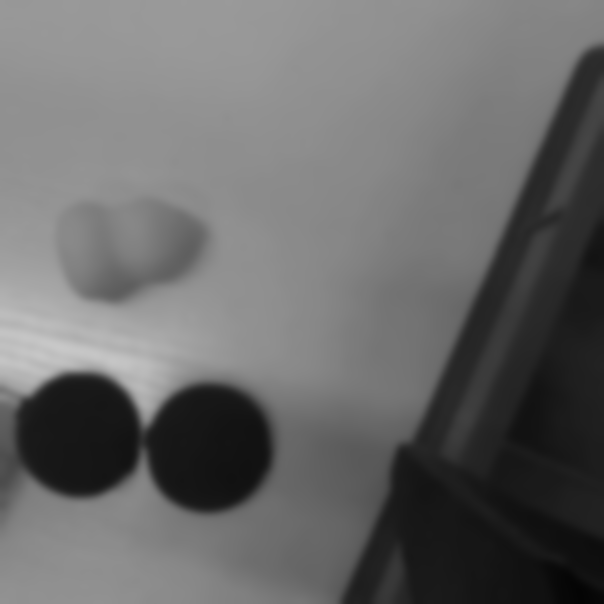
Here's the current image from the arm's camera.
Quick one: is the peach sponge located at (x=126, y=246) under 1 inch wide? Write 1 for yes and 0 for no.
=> 0
